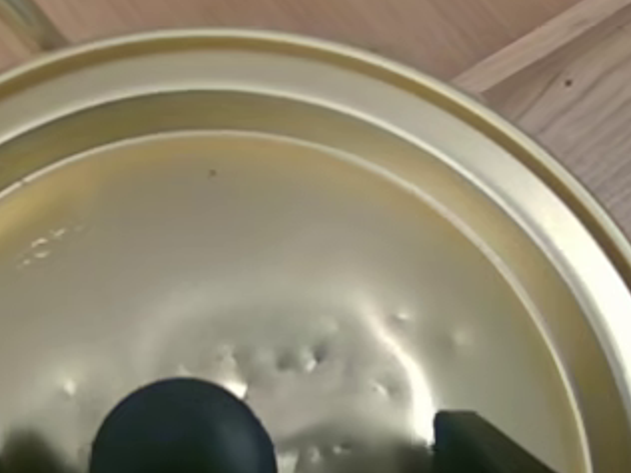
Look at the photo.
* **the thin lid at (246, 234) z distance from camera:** 144 mm.
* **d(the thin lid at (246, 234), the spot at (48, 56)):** 52 mm.
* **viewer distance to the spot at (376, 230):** 145 mm.
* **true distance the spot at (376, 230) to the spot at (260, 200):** 22 mm.
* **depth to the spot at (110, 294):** 139 mm.
